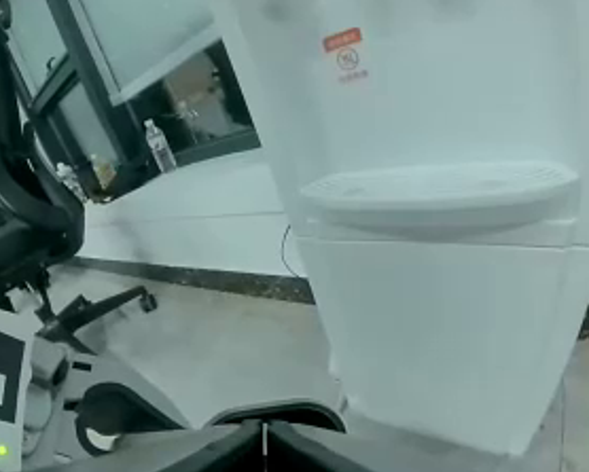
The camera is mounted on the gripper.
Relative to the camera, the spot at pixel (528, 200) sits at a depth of 20 centimeters.
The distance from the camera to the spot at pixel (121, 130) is 136 centimeters.
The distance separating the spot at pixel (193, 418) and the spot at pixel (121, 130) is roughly 131 centimeters.
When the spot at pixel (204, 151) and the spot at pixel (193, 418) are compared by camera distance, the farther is the spot at pixel (204, 151).
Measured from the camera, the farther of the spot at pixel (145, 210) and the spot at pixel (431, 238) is the spot at pixel (145, 210).
